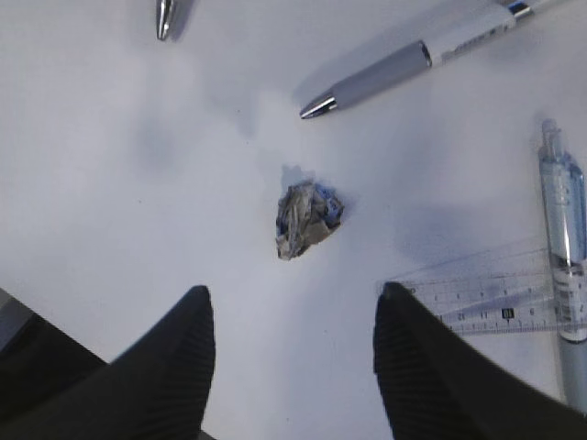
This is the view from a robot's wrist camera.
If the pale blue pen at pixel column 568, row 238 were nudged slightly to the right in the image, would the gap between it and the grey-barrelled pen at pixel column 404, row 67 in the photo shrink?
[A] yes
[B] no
B

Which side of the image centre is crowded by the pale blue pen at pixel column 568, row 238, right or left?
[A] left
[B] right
B

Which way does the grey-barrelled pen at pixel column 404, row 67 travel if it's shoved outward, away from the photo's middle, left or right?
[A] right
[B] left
A

